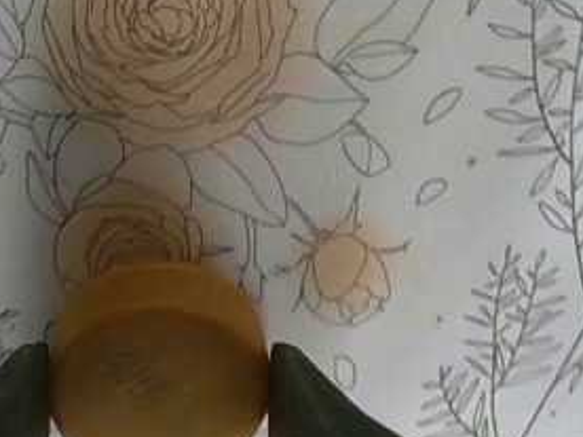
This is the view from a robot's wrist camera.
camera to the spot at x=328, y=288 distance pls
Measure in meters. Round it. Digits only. 0.15
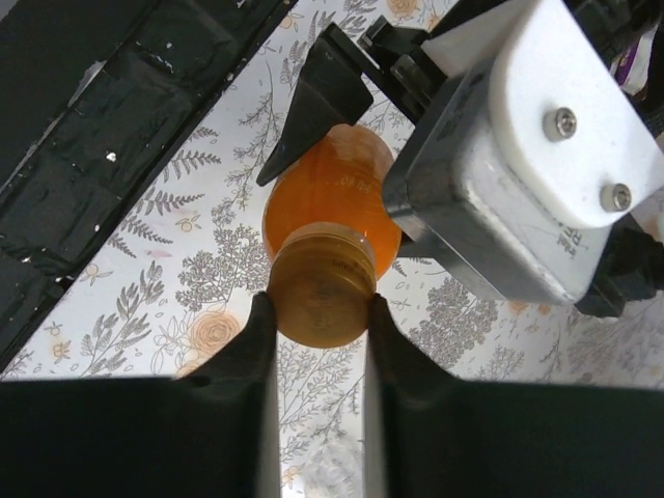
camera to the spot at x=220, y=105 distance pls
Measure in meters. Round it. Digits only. 0.30
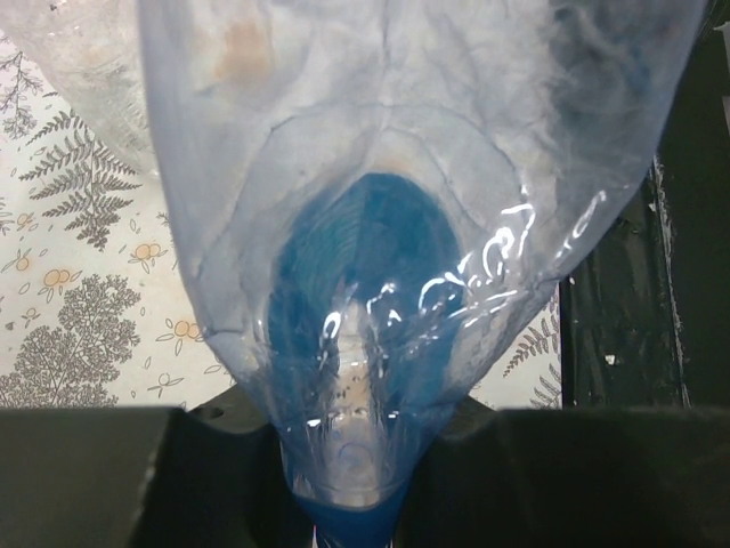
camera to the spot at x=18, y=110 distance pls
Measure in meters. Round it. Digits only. 0.33
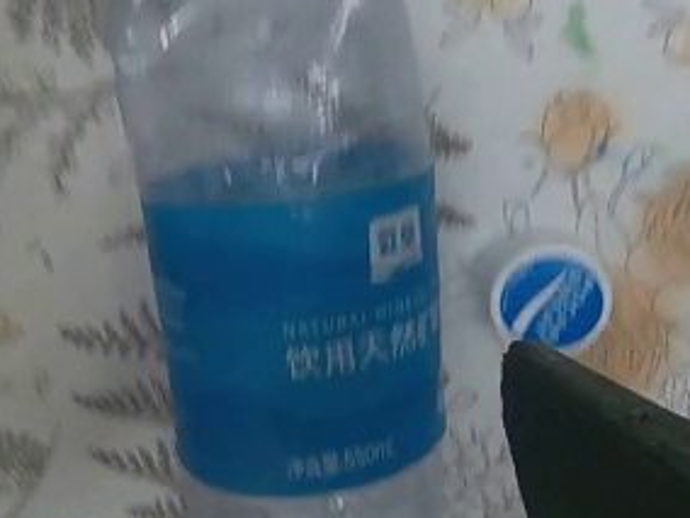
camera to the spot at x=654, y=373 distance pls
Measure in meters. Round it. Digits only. 0.26
